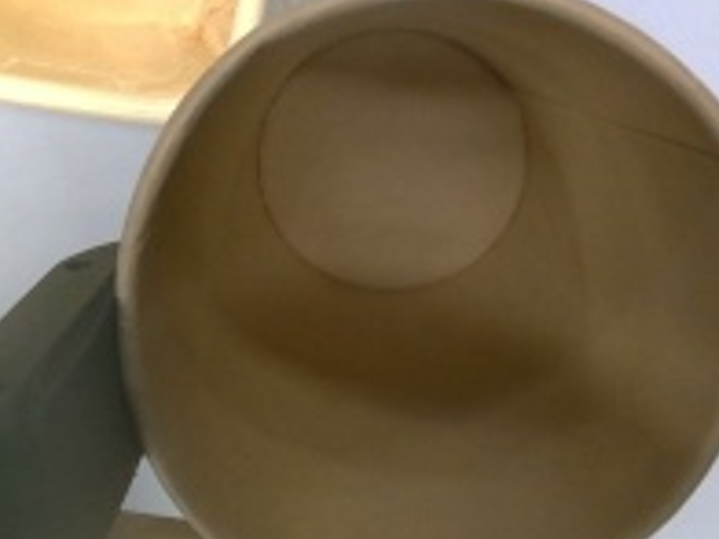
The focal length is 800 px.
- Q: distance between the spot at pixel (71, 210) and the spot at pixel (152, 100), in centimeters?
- Best guess: 17.4 centimeters.
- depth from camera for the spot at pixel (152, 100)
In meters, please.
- 0.230 meters or so.
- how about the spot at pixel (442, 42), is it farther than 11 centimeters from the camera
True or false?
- true
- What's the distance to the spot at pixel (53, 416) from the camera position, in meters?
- Roughly 0.069 meters.
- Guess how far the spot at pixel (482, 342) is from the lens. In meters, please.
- Estimated at 0.146 meters.
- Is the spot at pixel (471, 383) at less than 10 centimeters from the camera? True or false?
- false
